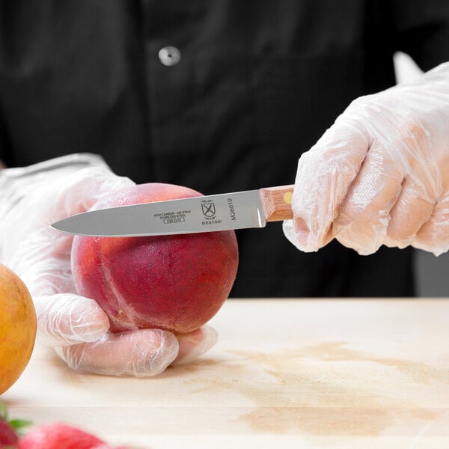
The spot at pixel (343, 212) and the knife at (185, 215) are four inches apart.
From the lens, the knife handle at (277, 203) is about twenty-four inches away.
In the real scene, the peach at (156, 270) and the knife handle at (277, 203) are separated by three inches, point to point.
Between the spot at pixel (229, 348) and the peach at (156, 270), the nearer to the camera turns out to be the peach at (156, 270).
